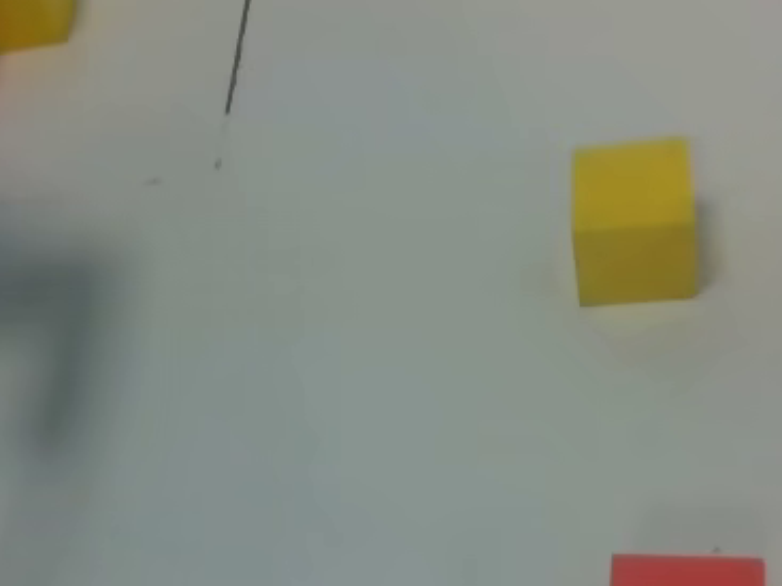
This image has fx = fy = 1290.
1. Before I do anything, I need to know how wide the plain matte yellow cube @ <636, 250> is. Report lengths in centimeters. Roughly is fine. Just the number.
4
